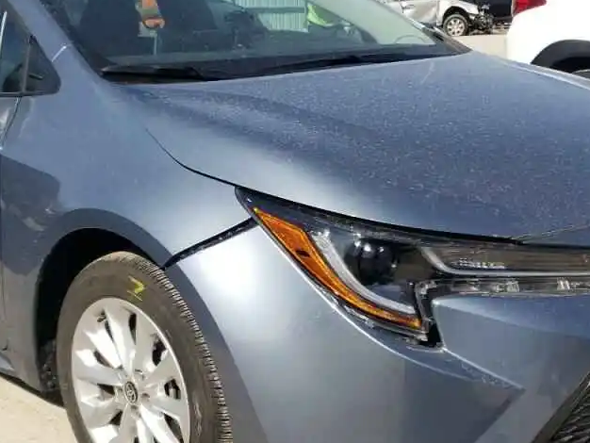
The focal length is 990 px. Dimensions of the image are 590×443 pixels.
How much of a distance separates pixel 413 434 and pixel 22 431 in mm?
1562

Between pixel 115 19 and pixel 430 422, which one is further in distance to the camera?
pixel 115 19

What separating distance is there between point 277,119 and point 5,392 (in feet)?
5.37

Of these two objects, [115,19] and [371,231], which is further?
[115,19]

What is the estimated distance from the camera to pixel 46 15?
9.13 ft

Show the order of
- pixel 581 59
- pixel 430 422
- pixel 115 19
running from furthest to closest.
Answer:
pixel 581 59
pixel 115 19
pixel 430 422

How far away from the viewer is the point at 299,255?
207 centimetres

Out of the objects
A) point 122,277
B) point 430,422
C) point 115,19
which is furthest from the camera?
point 115,19

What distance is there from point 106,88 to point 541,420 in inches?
53.1

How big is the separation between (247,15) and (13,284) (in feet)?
3.84

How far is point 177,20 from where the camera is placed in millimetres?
3004

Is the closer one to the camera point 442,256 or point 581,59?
point 442,256

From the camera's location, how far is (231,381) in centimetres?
215

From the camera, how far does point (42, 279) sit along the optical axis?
263 centimetres

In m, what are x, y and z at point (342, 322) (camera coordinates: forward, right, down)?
(2.01, 0.10, 0.21)

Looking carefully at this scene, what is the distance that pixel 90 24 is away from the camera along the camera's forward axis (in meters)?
2.81

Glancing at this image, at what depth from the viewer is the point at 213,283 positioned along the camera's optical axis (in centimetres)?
216

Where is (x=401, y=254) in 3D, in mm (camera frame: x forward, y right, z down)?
(2062, 219, 68)

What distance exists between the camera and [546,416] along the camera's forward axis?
202 cm

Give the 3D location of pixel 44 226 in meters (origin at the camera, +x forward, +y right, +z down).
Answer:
(2.57, -0.66, 0.01)

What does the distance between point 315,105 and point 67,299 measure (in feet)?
2.73

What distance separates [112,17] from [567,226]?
1.46 metres

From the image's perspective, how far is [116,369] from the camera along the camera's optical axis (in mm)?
2515
